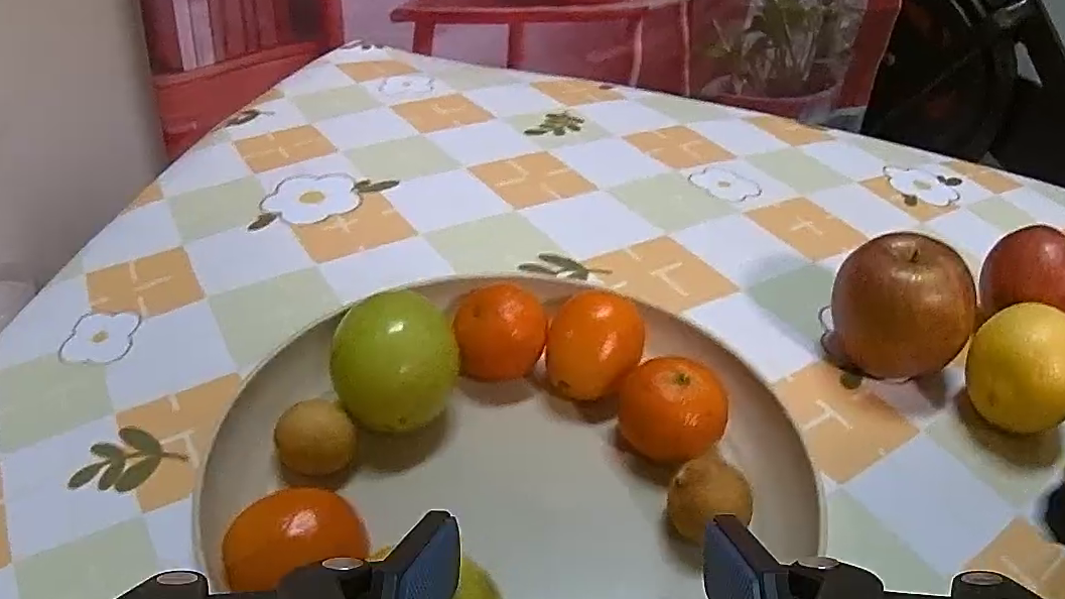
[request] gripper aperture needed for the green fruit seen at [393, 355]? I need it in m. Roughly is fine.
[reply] 0.04 metres
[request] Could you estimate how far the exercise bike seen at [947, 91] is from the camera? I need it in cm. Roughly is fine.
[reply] 129 centimetres
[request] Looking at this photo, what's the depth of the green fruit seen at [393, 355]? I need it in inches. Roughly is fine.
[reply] 9 inches
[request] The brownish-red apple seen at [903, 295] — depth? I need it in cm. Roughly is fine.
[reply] 28 centimetres
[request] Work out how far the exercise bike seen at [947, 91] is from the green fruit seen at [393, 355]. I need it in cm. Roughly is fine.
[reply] 141 centimetres
